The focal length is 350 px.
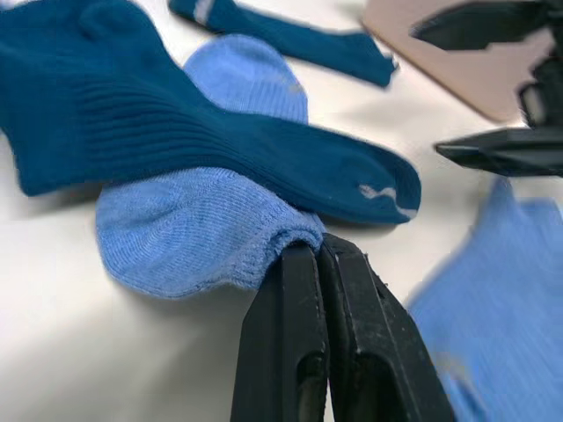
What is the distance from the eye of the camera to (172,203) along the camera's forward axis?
0.393ft

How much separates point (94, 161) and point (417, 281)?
0.142 m

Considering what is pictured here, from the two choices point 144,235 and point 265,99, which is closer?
point 144,235

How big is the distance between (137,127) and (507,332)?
168mm

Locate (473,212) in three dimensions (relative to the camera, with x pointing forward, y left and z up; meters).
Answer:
(0.215, -0.121, -0.001)

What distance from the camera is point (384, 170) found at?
0.203 m

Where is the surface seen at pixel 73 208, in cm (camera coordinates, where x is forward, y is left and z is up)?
(12.7, 7.5, 0.1)

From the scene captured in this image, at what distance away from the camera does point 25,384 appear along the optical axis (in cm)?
8.9

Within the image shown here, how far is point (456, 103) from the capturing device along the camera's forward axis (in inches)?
13.58

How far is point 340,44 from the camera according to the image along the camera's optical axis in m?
0.313

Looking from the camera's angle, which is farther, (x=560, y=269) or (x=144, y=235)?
(x=560, y=269)

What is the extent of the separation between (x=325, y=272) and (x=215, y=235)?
0.047 m

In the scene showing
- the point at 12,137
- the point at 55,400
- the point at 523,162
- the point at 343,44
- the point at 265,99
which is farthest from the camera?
the point at 343,44

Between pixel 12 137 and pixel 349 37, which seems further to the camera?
pixel 349 37

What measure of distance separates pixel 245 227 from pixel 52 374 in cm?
6.5

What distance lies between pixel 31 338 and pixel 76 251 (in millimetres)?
30

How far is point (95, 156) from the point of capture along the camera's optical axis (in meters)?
0.119

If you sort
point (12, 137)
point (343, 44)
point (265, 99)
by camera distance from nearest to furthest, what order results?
point (12, 137) → point (265, 99) → point (343, 44)

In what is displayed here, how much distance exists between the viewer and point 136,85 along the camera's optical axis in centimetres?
12.9

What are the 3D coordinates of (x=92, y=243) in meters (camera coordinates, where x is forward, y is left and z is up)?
(0.121, 0.065, -0.011)

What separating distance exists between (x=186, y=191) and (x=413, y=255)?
0.376 feet

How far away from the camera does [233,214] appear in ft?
0.367

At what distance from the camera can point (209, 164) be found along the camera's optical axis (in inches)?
5.04
